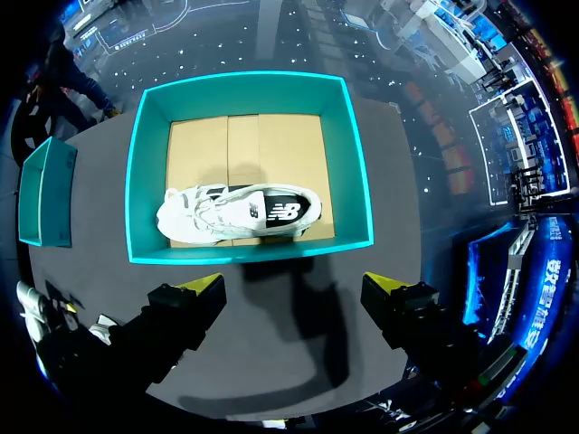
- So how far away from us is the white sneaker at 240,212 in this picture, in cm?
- 27.2 centimeters
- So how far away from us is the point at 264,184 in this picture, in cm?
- 28.5 centimeters
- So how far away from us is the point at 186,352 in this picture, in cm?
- 31.5 centimeters
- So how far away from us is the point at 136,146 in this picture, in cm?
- 22.1 centimeters
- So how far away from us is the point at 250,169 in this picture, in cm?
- 37.8 centimeters
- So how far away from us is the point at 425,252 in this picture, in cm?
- 123.0 centimeters
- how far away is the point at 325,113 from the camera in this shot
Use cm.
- 38.3 centimeters
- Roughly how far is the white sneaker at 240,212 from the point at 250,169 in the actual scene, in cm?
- 13.7 centimeters
